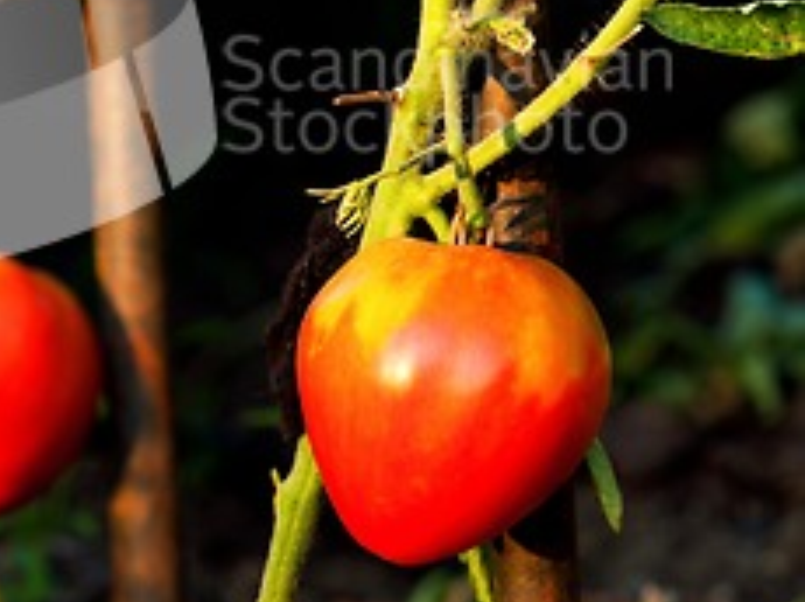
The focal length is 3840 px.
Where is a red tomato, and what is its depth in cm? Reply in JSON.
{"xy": [449, 393], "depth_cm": 91.3}
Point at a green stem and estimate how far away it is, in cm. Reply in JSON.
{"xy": [404, 138], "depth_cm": 95.6}
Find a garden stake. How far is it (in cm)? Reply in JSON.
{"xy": [519, 222], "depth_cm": 97.2}
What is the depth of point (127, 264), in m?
1.21
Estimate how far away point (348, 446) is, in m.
0.93
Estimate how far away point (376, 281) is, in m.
0.93
